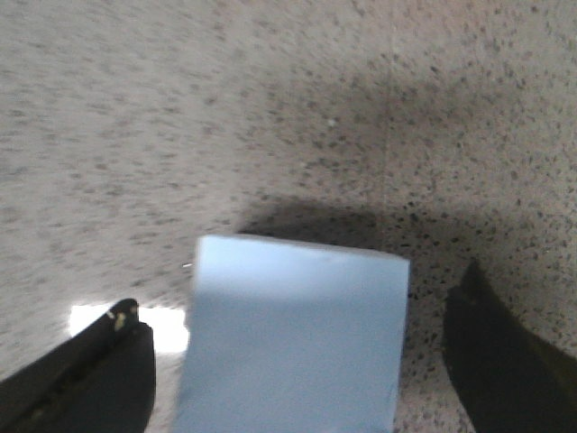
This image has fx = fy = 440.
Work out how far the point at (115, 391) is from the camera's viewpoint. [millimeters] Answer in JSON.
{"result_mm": 96}
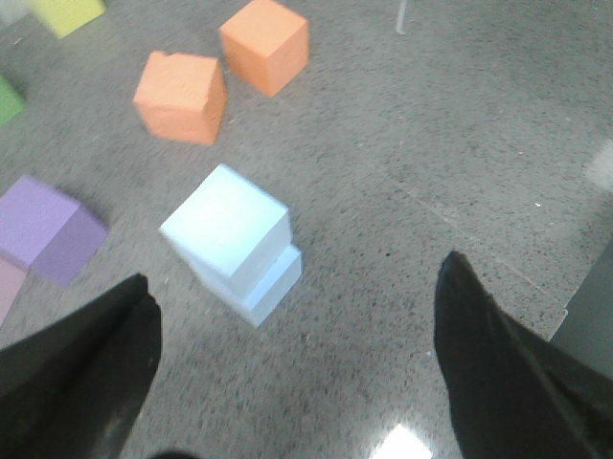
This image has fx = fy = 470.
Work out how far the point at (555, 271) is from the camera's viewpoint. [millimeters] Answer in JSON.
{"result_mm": 409}
